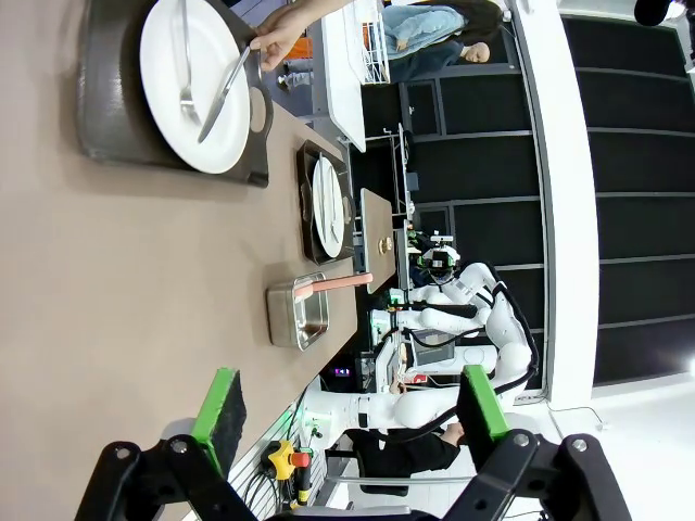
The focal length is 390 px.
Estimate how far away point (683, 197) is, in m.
3.296
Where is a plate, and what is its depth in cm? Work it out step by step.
Position in the image: (327, 195)
Opposite edges: (322, 156), (333, 258)
Apparent size = √((333 - 322)² + (258 - 156)²) = 103 px
Physical size ≈ 25.6 cm
Depth = focal length · physical size / apparent size = 390 · 25.6 / 103 = 96.9 cm
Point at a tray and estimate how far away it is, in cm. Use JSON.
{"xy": [307, 154], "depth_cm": 85.8}
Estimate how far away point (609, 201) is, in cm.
359.8
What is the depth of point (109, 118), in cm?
32.0
